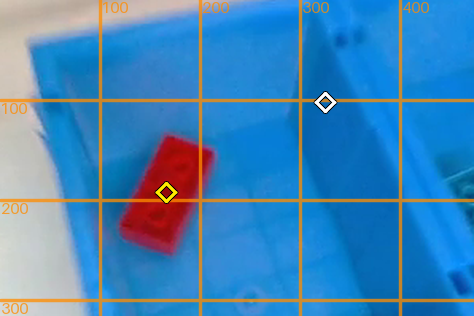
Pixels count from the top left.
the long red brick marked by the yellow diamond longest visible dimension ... 6.7 cm
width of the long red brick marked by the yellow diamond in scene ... 3.4 cm
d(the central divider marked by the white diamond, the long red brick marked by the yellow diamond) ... 10.6 cm
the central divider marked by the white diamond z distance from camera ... 34.8 cm
